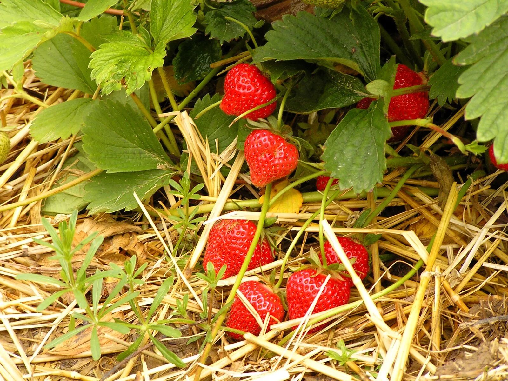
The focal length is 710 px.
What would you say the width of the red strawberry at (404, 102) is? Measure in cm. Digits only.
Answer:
3.6
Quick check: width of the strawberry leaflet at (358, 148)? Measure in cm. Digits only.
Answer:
3.1
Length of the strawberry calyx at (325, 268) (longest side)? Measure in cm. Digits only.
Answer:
3.0
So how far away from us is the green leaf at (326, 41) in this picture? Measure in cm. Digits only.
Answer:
37.7
